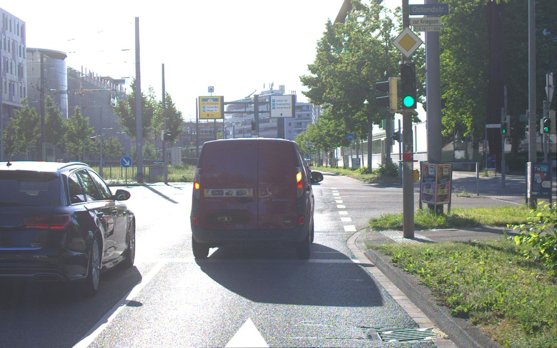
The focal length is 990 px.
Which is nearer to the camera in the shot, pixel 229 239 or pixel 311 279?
pixel 311 279

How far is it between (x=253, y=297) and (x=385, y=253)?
3974 mm

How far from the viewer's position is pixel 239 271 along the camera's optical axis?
1330 centimetres

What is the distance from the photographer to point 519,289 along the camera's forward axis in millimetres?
9718

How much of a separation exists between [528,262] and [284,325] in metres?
4.82

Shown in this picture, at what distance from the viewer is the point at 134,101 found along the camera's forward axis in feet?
229

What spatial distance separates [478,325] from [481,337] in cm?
44

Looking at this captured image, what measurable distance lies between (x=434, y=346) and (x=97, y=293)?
435cm

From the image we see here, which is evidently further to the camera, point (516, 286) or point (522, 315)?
point (516, 286)

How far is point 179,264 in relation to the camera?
1409 cm

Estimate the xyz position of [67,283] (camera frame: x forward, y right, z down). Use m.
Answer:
(9.35, -1.97, 1.06)

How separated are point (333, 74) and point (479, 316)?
48.9 metres

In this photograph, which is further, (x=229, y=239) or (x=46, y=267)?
(x=229, y=239)

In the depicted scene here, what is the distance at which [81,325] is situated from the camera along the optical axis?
889 cm

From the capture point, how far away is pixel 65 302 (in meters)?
9.75

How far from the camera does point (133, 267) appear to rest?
12934 mm

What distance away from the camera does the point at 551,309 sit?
8.28 metres

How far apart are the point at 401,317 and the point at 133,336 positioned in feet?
8.87

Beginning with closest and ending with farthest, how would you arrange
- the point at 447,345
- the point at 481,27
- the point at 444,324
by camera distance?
the point at 447,345 < the point at 444,324 < the point at 481,27

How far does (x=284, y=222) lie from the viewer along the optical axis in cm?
1382

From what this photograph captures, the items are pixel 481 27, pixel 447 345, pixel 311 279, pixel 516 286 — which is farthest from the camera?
pixel 481 27

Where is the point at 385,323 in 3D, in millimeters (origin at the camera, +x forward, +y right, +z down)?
(9185, 1006, 1406)

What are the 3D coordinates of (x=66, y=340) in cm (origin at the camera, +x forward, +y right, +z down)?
(826, -175, 140)
